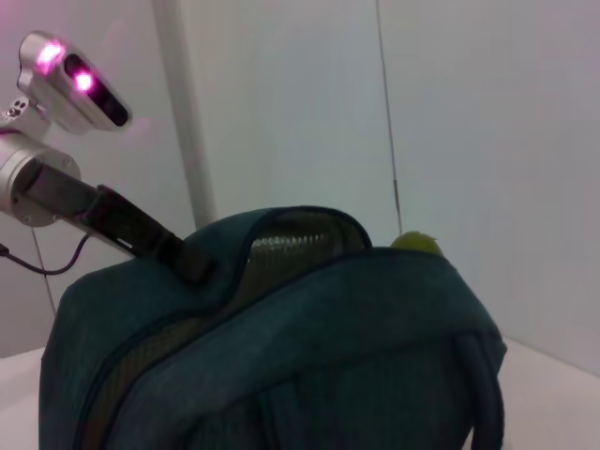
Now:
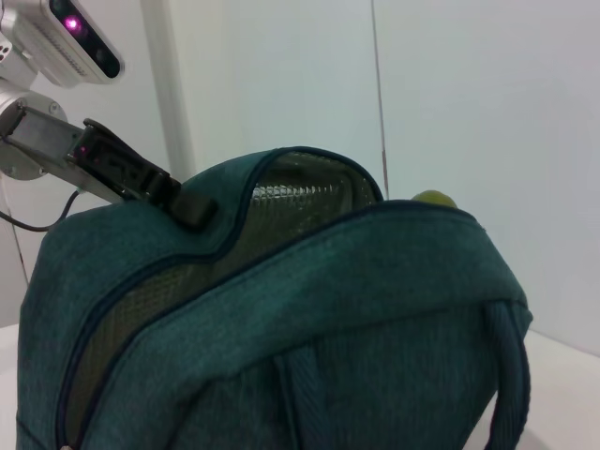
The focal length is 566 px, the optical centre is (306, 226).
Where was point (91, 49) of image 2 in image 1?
[100, 101]
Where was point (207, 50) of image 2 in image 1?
[217, 71]
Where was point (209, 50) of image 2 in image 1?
[219, 71]
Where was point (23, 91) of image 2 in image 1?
[40, 147]
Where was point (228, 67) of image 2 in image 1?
[237, 89]
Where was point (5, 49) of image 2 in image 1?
[22, 104]
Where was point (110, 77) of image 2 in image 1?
[118, 125]
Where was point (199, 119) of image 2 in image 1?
[211, 137]
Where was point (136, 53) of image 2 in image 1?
[148, 74]
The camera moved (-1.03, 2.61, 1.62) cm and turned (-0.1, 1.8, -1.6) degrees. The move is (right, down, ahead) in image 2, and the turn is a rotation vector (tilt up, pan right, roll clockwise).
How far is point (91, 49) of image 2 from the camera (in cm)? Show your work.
In image 1: (100, 101)
Lens distortion: small
Corrected for the turn = (100, 101) rotated by (0.1, -1.8, 1.6) degrees = (83, 92)
Disparity in y = 92 - 49 = 43 px
Pixels from centre = 92 - 226 = -134 px
Depth = (focal length * move down - pixels from centre * move ahead) / disparity = (566 * 2.61 - (-134) * 1.62) / 43 = (1477.26 - (-217.08)) / 43 = 1694.34 / 43 = 39.4 cm
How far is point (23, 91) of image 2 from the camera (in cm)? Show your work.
In image 1: (40, 147)
Lens distortion: small
Corrected for the turn = (40, 147) rotated by (0.1, -1.8, 1.6) degrees = (20, 137)
Disparity in y = 137 - 91 = 46 px
Pixels from centre = 137 - 226 = -89 px
Depth = (focal length * move down - pixels from centre * move ahead) / disparity = (566 * 2.61 - (-89) * 1.62) / 46 = (1477.26 - (-144.18)) / 46 = 1621.44 / 46 = 35.2 cm
